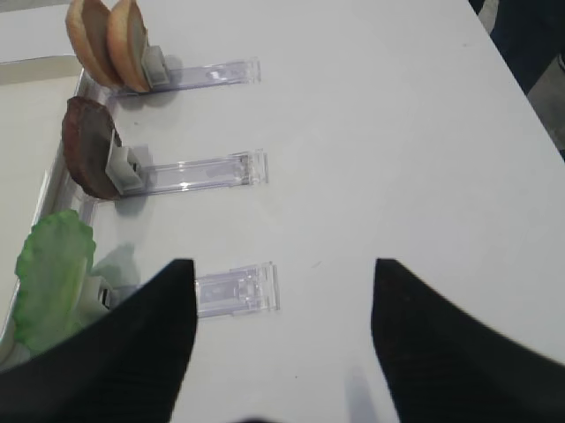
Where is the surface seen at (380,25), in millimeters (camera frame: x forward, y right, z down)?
(534, 118, -213)

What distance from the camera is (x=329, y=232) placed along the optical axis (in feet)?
1.218

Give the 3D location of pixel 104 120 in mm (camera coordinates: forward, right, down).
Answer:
(391, -163, -70)

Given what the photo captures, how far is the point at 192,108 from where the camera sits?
18.74 inches

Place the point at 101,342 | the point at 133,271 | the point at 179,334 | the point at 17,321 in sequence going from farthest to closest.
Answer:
the point at 133,271 > the point at 17,321 > the point at 179,334 > the point at 101,342

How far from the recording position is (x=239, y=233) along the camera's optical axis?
37.8 centimetres

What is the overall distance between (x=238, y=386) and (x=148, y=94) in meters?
0.338

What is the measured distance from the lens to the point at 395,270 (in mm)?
109

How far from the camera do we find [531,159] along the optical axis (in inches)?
15.68

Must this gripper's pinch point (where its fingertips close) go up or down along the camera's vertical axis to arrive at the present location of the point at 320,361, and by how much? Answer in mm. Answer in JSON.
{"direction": "down", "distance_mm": 93}

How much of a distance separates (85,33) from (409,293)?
1.386ft

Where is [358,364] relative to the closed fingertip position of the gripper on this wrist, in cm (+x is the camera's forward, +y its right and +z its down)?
(18.5, 5.3, 9.3)

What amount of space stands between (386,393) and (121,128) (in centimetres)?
36.5

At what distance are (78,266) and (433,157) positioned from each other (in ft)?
1.046

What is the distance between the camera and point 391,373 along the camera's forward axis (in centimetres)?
10.7

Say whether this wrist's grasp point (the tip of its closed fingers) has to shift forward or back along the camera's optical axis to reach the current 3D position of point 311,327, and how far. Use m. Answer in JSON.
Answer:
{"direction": "forward", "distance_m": 0.203}

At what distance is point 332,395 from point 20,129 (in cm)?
42.1

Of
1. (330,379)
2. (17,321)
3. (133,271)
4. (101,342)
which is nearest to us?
(101,342)

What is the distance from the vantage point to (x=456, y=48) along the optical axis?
1.627 ft

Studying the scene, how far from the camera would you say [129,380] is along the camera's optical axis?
0.243 feet

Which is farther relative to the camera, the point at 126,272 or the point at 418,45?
the point at 418,45

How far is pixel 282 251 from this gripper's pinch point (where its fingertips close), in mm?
243

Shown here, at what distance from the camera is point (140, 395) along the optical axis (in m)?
0.081

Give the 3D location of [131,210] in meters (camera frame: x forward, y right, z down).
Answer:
(0.402, -0.143, 0.012)

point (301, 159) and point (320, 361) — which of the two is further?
point (301, 159)

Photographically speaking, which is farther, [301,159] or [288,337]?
[301,159]

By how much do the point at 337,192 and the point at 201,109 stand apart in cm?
18.5
